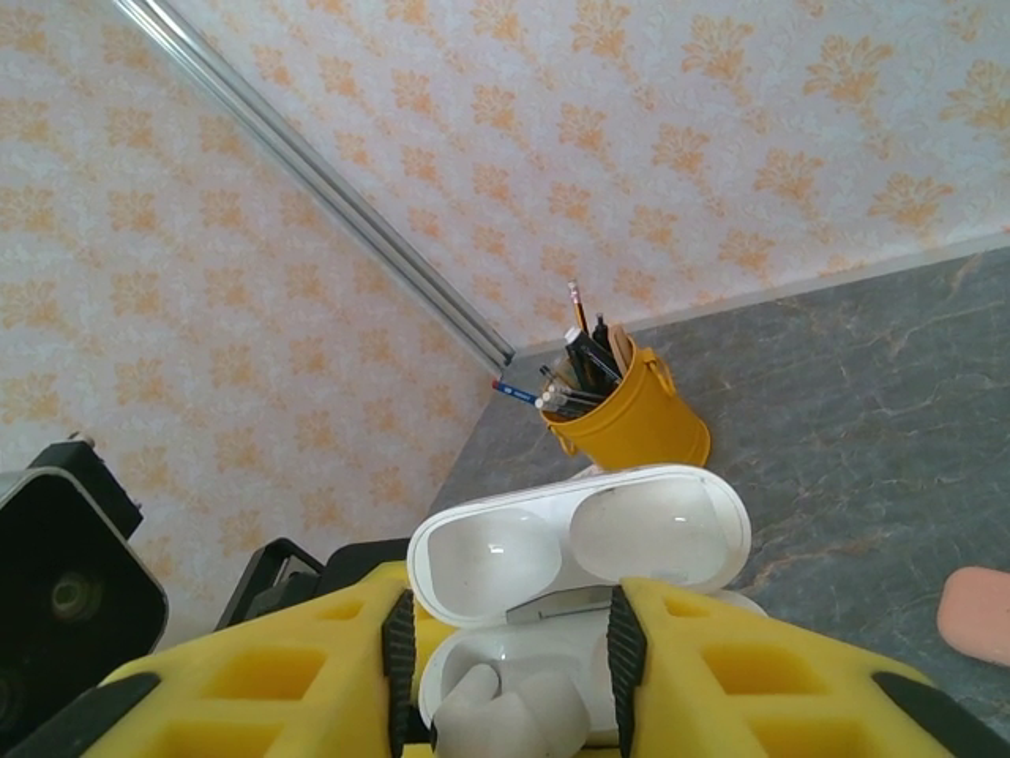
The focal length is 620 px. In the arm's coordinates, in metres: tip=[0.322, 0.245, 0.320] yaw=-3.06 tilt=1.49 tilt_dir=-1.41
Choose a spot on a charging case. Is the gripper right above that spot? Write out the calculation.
Charging case: at (516, 569)
Spot straight below the gripper: below the image
Error right in the image: about -0.005 m
Error up in the image: about 0.013 m
Image right, in the arm's axes = (cos(yaw), sin(yaw)) = (cos(-3.06), sin(-3.06)) = (-0.997, -0.082)
Image up, in the arm's axes = (-sin(yaw), cos(yaw)) = (0.082, -0.997)
Move = error right * image right + error up * image up = -0.005 * (-0.997, -0.082) + 0.013 * (0.082, -0.997) = (0.006, -0.013) m
Goal = tip + move = (0.322, 0.245) + (0.006, -0.013) = (0.328, 0.232) m
Distance to move = sqrt(0.006^2 + (-0.013)^2) = 0.014 m
Lined up (within 0.02 m)? 0.014 < 0.02, so yes
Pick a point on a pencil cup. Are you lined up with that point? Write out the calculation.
Pencil cup: at (643, 425)
Spot straight below the gripper: below the image
Error right in the image: about -0.060 m
Error up in the image: about 0.320 m
Image right, in the arm's axes = (cos(yaw), sin(yaw)) = (cos(-3.06), sin(-3.06)) = (-0.997, -0.082)
Image up, in the arm's axes = (-sin(yaw), cos(yaw)) = (0.082, -0.997)
Move = error right * image right + error up * image up = -0.060 * (-0.997, -0.082) + 0.320 * (0.082, -0.997) = (0.086, -0.314) m
Goal = tip + move = (0.322, 0.245) + (0.086, -0.314) = (0.408, -0.069) m
Distance to move = sqrt(0.086^2 + (-0.314)^2) = 0.326 m
Lined up (within 0.02 m)? 0.326 >= 0.02, so no
